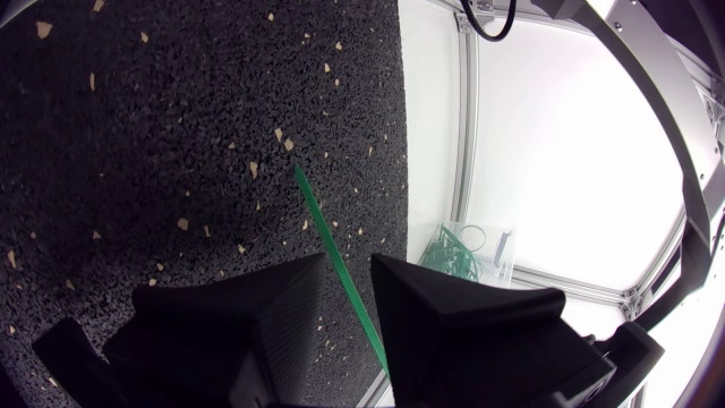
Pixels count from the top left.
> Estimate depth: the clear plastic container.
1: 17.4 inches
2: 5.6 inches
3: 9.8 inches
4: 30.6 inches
1: 17.4 inches
